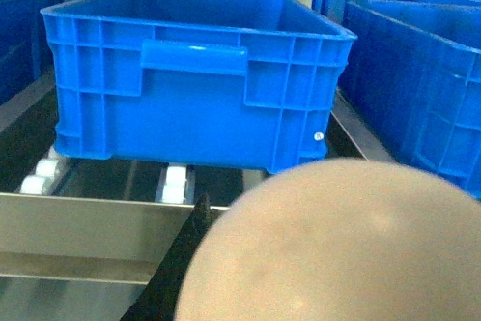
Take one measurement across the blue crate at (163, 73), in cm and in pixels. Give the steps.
Actual size ≈ 29.1 cm
Edge pixels: (55, 66), (334, 86)
Apparent size = √((334 − 55)² + (86 − 66)²) = 280 px
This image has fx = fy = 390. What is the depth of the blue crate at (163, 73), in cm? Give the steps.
Depth = focal length × actual size ÷ apparent size = 390 × 29.1 ÷ 280 = 40.5 cm
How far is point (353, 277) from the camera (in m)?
0.067
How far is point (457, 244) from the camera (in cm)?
7.1
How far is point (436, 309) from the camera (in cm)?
6.4
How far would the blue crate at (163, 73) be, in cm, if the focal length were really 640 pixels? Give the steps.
Depth = focal length × actual size ÷ apparent size = 640 × 29.1 ÷ 280 = 66.5 cm
